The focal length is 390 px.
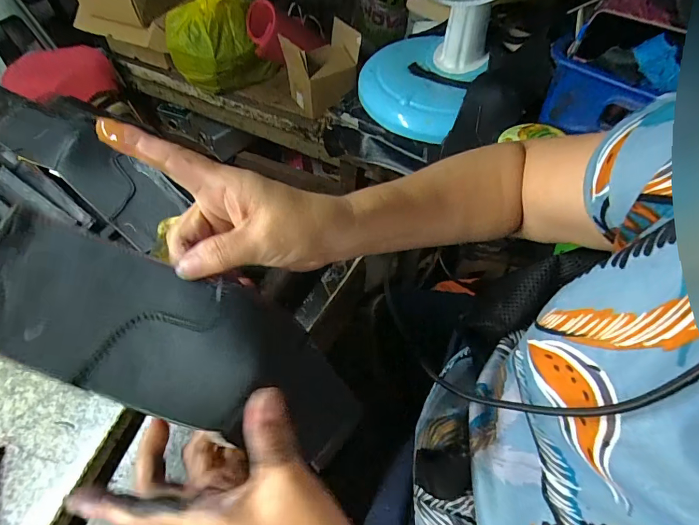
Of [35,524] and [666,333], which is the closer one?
[666,333]

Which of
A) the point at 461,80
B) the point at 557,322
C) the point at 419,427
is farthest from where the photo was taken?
the point at 461,80

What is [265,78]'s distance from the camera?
1.078 meters

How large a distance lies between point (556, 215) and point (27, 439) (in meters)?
0.458

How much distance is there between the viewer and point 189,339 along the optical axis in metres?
0.222

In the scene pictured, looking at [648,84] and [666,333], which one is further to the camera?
[648,84]

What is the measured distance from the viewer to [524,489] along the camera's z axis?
0.834 feet

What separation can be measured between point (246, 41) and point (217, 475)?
106.4cm

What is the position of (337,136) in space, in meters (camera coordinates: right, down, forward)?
(-0.025, -0.233, 0.727)

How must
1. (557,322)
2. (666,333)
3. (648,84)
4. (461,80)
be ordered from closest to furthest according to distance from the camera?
(666,333)
(557,322)
(648,84)
(461,80)

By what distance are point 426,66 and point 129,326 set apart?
673 millimetres

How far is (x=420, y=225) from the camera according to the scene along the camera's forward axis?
305 mm

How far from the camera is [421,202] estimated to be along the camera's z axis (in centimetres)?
29.7

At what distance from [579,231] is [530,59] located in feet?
1.627

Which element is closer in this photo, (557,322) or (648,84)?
(557,322)

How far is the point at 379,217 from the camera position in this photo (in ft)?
0.895

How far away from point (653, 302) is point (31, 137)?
0.610 meters

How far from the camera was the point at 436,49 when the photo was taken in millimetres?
725

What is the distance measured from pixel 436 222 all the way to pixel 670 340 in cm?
15.9

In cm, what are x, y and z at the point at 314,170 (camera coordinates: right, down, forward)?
(-12.0, -30.6, 130.1)

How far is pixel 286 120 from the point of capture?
1.029m

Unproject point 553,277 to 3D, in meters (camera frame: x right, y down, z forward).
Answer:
(0.174, 0.013, 0.347)

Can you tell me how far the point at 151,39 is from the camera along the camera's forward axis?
1.050m
